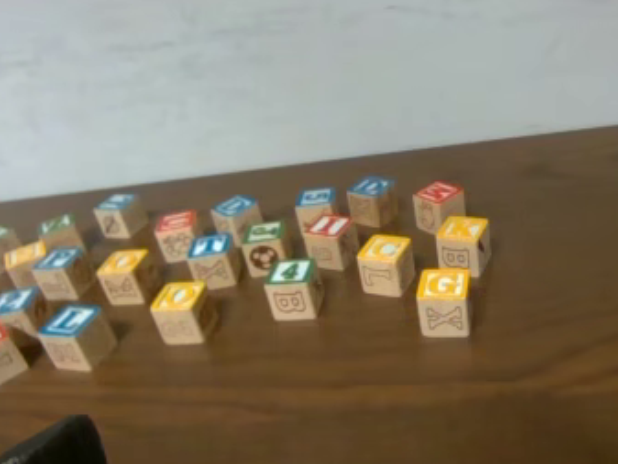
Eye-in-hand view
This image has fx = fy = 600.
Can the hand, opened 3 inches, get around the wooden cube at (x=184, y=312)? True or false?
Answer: True.
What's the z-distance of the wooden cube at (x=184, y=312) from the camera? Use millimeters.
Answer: Approximately 381 millimeters.
